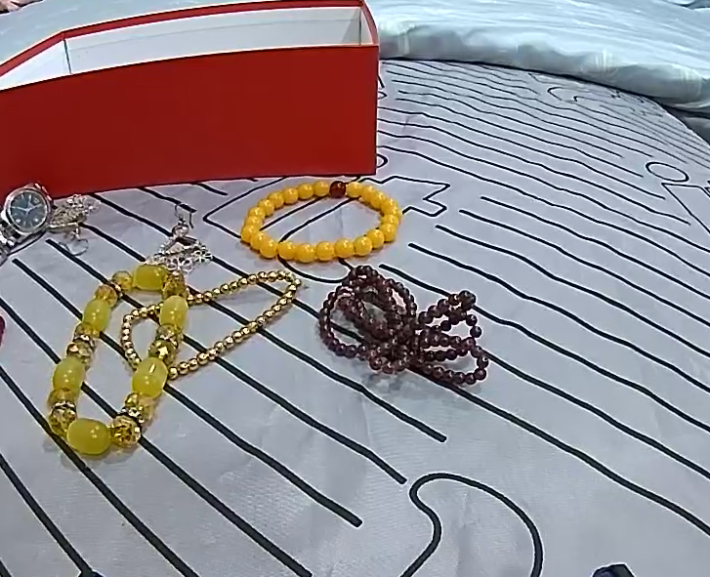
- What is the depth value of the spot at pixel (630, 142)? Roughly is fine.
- roughly 35 cm
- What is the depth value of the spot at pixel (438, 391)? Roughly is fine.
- roughly 18 cm
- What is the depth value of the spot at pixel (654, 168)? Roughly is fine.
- roughly 32 cm
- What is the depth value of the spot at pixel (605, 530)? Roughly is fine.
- roughly 14 cm
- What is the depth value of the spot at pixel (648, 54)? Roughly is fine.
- roughly 49 cm
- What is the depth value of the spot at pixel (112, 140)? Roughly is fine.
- roughly 27 cm
